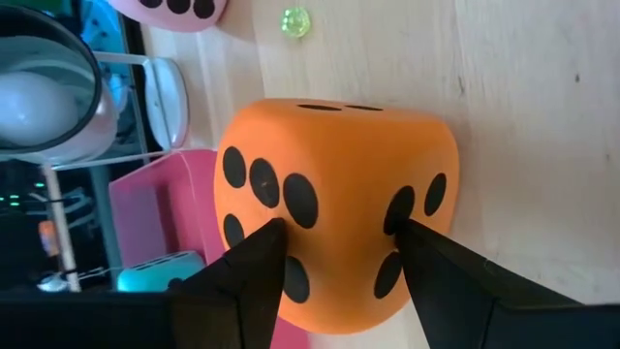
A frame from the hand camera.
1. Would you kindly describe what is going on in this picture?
Two dark gripper fingers are positioned at a big orange die with black spots, above a pale tabletop. Part of a pink die and a small shiny green bead are nearby. A pink container and assorted clutter can be seen on the left.
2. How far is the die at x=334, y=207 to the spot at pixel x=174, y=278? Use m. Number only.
0.238
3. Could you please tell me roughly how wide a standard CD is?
A standard CD is about 12 centimetres across.
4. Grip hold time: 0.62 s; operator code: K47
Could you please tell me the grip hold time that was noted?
0.62 s
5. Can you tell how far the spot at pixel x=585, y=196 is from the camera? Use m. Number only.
0.099
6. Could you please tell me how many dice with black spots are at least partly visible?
Two
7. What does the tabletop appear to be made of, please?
Light-coloured wood
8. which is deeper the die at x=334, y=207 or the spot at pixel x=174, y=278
spot at pixel x=174, y=278
